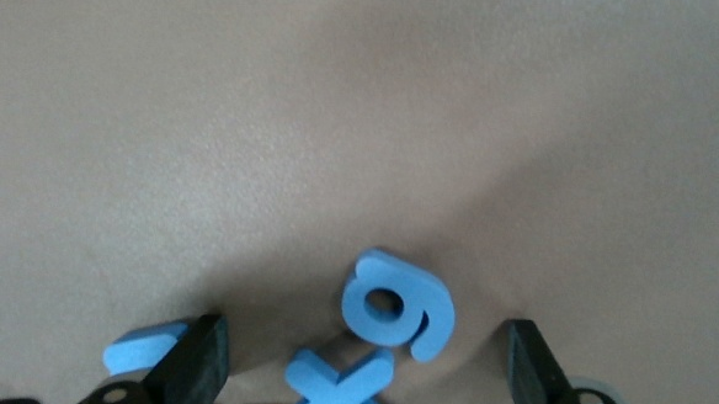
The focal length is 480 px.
Sideways move to line up with the small blue X-shaped letter at (337,397), please. Answer in millimetres. Answer: Left by 7 millimeters
My hand camera: how far up or down to the small blue X-shaped letter at (337,397) from my aim? Answer in millimetres. Answer: Down by 4 millimeters
